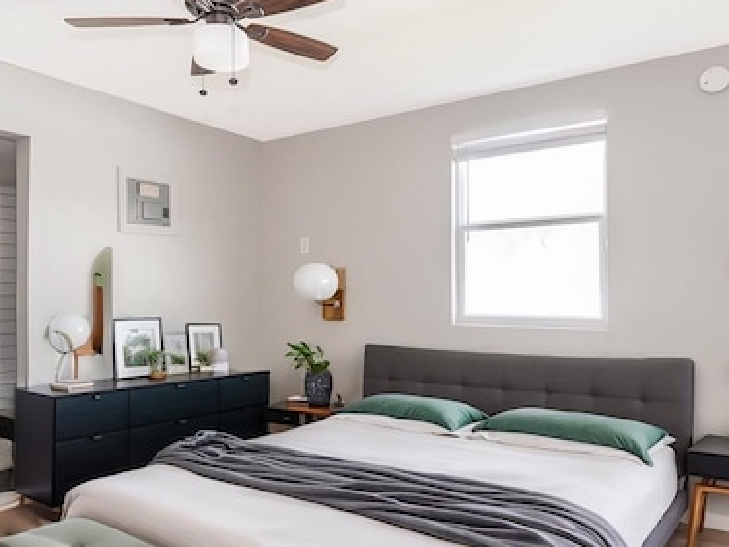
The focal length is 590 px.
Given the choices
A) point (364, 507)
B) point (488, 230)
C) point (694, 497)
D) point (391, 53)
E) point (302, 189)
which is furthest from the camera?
point (302, 189)

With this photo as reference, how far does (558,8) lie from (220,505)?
2686mm

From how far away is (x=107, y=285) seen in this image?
4.03 meters

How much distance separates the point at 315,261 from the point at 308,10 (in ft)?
7.66

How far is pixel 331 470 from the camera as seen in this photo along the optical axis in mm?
2502

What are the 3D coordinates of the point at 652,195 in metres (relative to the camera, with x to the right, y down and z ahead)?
(1.69, -0.45, 3.50)

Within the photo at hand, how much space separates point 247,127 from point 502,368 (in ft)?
9.34

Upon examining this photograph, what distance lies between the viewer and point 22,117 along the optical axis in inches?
148

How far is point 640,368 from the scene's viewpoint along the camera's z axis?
10.9 feet

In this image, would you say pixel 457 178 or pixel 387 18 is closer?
pixel 387 18

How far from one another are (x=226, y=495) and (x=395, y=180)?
2.86m

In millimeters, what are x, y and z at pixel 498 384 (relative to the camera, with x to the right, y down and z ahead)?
(868, 723, 3770)

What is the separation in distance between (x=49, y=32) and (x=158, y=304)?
1.93 meters

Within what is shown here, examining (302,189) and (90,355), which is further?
(302,189)

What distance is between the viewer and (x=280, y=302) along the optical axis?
16.9 ft

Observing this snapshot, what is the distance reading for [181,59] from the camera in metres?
3.62

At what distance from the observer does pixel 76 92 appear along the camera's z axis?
406 centimetres

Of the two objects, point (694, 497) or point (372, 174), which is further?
point (372, 174)

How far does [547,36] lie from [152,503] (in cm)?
294

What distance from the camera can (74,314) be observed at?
3.97 metres

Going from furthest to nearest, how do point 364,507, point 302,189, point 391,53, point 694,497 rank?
point 302,189, point 391,53, point 694,497, point 364,507

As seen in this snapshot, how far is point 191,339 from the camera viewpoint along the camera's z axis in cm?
458

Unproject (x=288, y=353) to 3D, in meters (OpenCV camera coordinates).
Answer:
(-0.63, 0.68, 4.92)
